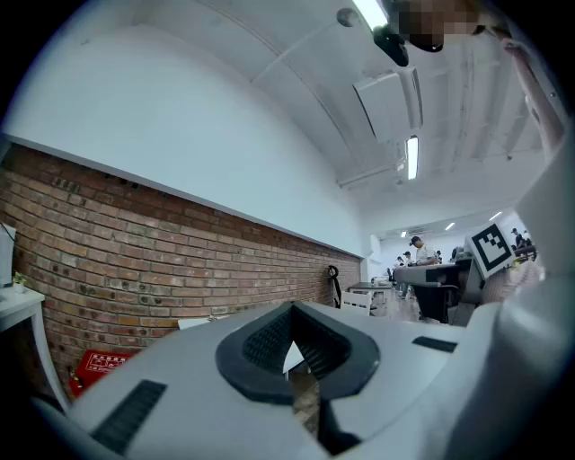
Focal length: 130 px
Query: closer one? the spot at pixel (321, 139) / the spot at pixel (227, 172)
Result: The spot at pixel (227, 172) sits closer.
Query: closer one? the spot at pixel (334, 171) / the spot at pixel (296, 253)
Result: The spot at pixel (296, 253) sits closer.
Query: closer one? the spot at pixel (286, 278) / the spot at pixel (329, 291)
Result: The spot at pixel (286, 278) sits closer.
